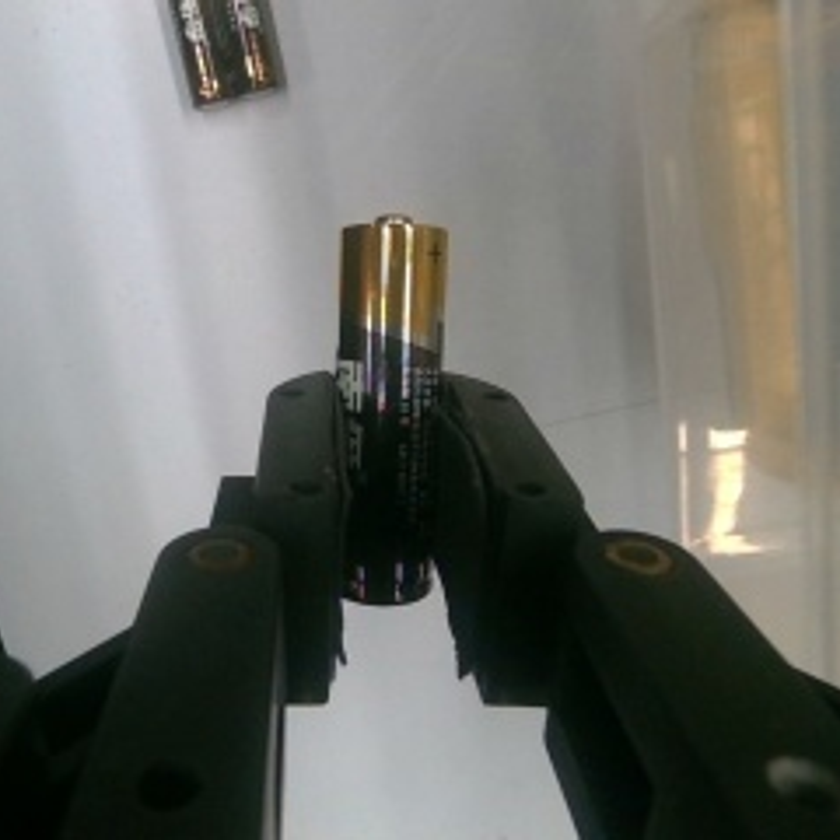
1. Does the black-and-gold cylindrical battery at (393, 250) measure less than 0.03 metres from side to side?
yes
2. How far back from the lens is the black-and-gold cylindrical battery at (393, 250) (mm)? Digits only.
97
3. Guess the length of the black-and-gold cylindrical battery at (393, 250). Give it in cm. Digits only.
5.2
